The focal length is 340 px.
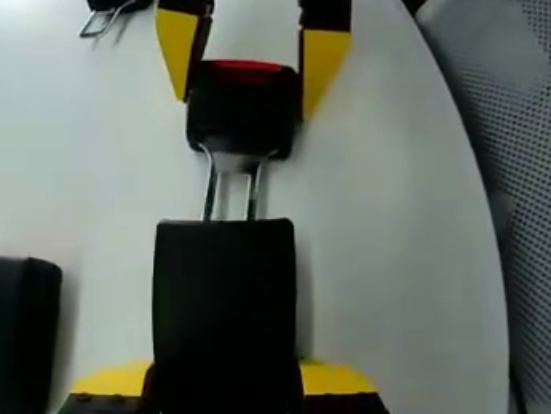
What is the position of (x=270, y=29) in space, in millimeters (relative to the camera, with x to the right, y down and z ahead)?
(0, -110, 190)

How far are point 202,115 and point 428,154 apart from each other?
11.7cm

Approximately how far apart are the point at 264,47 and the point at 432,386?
7.80 inches

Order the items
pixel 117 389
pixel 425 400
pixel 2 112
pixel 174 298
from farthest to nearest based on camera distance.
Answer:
pixel 2 112, pixel 425 400, pixel 174 298, pixel 117 389

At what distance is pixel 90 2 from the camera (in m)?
0.18

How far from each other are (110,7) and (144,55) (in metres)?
0.06

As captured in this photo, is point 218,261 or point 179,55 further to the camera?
point 179,55

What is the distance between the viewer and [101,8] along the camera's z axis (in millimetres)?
188

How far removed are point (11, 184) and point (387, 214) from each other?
19.4cm

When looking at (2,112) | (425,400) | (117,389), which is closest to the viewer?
(117,389)

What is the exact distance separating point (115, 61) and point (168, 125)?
65 millimetres

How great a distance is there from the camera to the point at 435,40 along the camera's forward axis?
0.705 ft

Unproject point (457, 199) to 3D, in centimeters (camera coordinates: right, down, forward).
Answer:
(9.5, -0.3, 15.8)

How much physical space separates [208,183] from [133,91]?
0.07m

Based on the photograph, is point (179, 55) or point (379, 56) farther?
point (379, 56)

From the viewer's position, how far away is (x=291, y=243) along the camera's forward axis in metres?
0.11

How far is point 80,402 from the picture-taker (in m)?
0.07

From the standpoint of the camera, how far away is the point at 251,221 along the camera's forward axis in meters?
0.11

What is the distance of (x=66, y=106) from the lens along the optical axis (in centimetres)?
16.2

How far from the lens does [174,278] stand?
10.3cm

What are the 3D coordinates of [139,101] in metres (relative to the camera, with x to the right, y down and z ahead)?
(-0.072, -0.057, 0.165)

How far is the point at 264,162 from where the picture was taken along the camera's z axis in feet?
0.50

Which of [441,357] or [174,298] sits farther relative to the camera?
[441,357]
